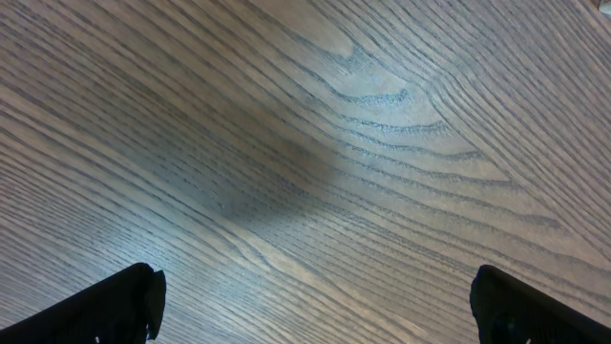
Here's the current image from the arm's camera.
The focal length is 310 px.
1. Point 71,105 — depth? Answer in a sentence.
Point 71,105 is at a depth of 6.3 in.
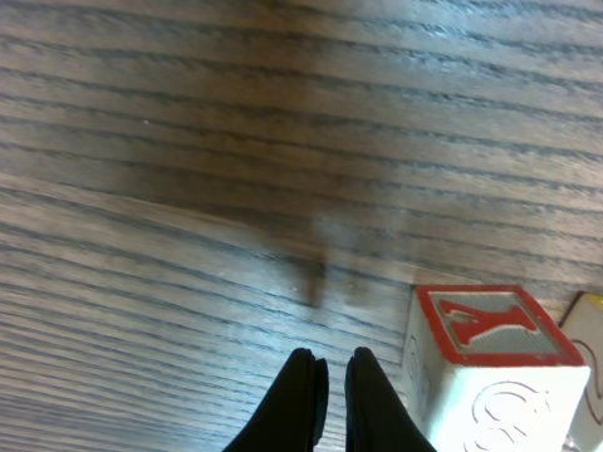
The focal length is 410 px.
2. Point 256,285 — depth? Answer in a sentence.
Point 256,285 is at a depth of 4.2 in.
